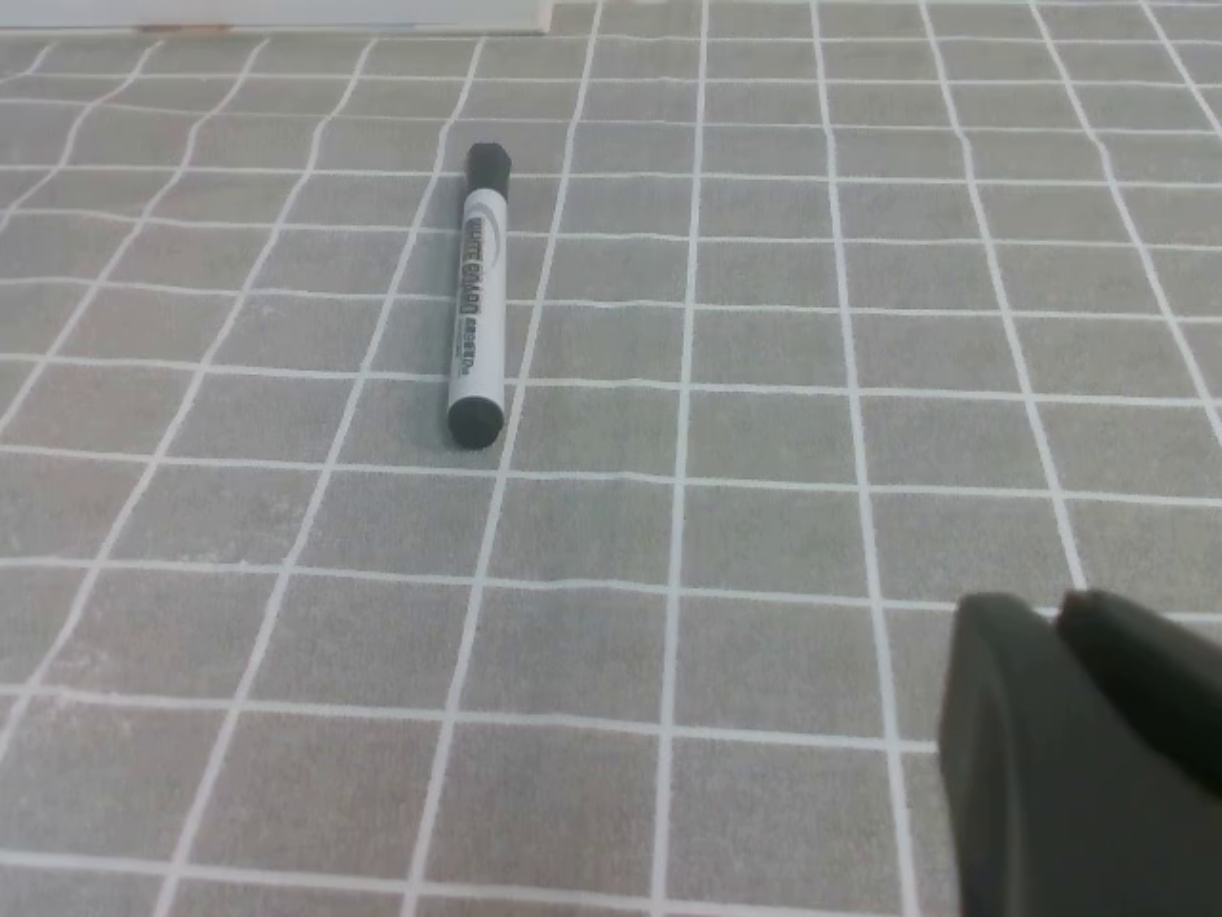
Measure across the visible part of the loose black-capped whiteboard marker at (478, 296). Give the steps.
Physical size ~ 1.4 cm
Endpoints: (458, 296), (505, 297)
Apparent size = sqrt((505 - 458)**2 + (297 - 296)**2) = 47 px
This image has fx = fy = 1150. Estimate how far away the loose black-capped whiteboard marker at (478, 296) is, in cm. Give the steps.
Distance = focal length * physical size / apparent size = 1150 * 1.4 / 47 = 34.3 cm
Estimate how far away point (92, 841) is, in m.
0.24
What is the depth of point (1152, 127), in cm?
43.8
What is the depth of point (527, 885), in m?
0.23
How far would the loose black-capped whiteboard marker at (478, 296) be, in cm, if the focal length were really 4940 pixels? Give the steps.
Distance = focal length * physical size / apparent size = 4940 * 1.4 / 47 = 147.1 cm
